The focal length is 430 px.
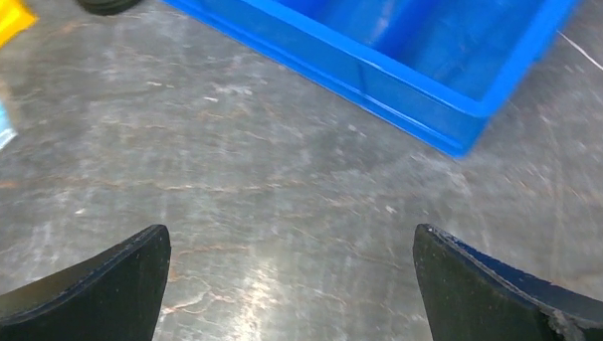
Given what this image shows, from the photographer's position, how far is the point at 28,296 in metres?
0.083

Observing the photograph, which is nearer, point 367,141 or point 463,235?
point 463,235

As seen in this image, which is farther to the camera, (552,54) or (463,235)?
(552,54)

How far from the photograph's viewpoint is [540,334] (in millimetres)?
72

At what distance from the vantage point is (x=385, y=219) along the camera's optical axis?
0.315 meters

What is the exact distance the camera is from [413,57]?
347 mm

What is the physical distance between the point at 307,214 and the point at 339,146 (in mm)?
59

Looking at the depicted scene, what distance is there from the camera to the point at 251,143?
14.02 inches

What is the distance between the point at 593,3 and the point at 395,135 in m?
0.184

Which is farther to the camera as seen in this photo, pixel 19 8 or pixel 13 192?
pixel 19 8

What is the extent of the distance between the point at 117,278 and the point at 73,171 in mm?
325

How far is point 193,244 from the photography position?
339 millimetres

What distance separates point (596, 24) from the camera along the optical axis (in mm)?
330

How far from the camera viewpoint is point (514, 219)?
0.298m

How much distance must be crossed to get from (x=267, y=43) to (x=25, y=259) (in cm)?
28.0

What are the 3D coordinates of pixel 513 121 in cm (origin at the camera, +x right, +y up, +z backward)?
(15.7, 3.6, -31.9)

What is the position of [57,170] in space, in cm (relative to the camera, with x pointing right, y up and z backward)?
(-22.3, 0.0, -38.8)
